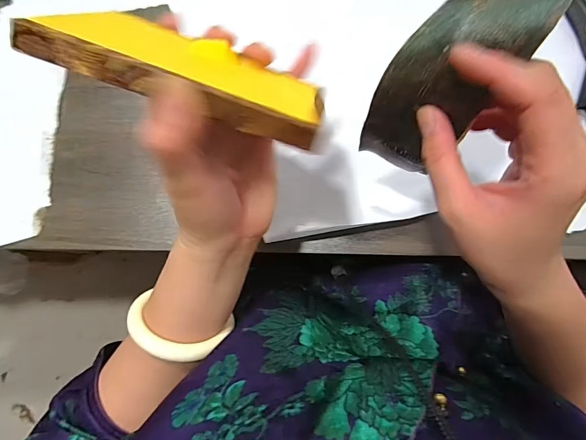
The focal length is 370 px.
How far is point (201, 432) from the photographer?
23.5 centimetres

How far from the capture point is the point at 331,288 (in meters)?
0.417

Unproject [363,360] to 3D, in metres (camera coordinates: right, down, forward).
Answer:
(0.053, 0.105, 0.282)

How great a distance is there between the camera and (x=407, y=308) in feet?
1.199

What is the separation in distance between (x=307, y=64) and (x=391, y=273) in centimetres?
23.0

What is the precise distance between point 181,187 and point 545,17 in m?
0.192

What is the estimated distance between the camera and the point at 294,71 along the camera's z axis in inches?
10.28

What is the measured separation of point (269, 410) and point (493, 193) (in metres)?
0.192

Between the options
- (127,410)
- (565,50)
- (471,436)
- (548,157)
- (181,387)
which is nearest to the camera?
(548,157)

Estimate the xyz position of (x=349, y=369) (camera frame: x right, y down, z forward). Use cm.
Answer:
(4.2, 10.8, 27.5)

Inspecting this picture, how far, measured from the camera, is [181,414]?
23.4 cm

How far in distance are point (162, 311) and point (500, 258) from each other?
0.741 feet

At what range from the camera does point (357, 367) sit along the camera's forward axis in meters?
0.276

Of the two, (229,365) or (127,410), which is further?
(127,410)

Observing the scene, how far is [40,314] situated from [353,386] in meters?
1.222

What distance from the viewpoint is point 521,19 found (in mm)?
168

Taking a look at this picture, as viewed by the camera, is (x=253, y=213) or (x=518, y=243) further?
(x=253, y=213)

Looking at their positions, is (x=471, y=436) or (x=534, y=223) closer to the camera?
(x=534, y=223)

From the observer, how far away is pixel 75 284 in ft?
3.806

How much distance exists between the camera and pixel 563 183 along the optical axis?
166 millimetres

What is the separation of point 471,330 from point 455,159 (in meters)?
0.204

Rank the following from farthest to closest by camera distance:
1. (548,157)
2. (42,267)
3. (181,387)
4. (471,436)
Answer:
(42,267)
(181,387)
(471,436)
(548,157)

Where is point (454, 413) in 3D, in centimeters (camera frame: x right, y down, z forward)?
(10.1, 12.0, 23.3)
